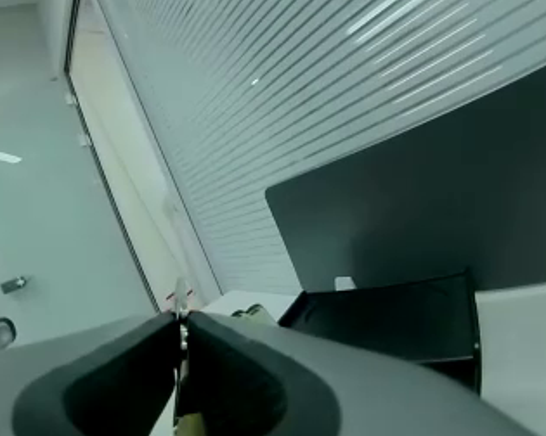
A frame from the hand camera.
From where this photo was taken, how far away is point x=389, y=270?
Point x=389, y=270 sits about 16.8 inches away.
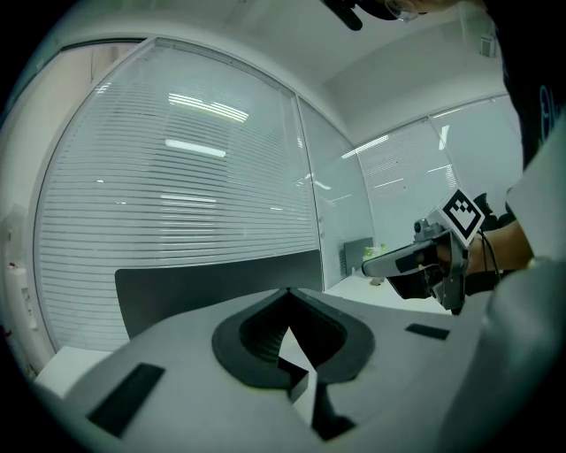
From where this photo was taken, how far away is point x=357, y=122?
Point x=357, y=122 sits about 66.8 inches away.
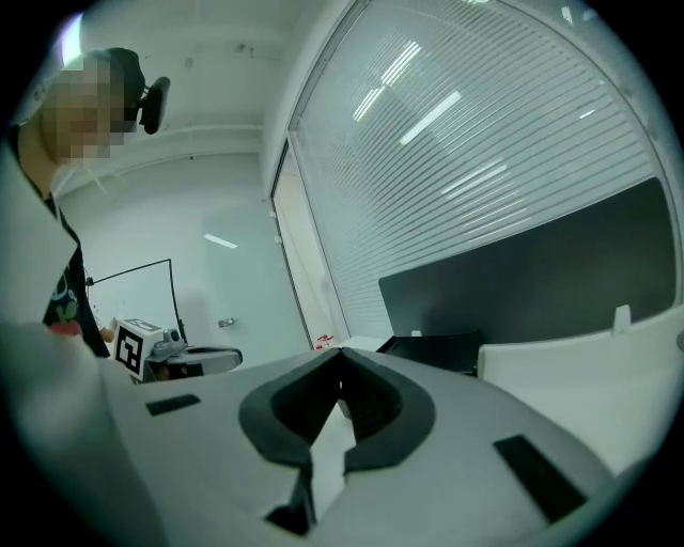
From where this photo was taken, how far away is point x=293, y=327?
Point x=293, y=327 sits about 65.4 inches away.
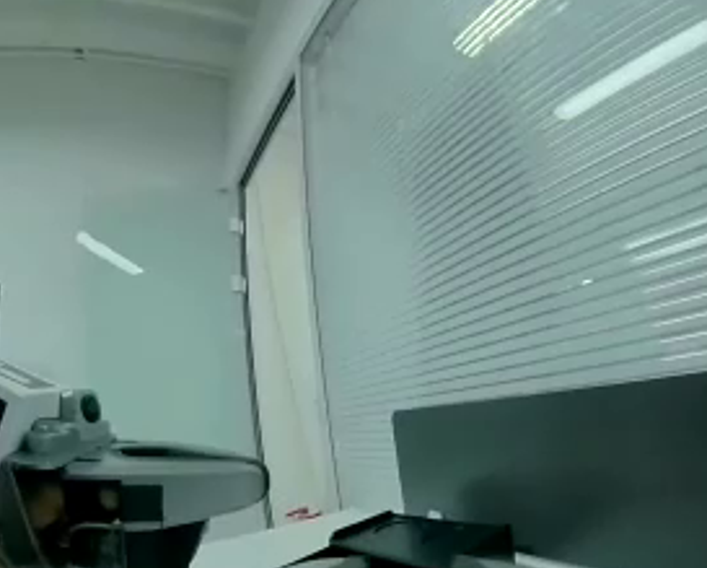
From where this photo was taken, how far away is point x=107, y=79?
Point x=107, y=79 sits about 88.7 inches away.
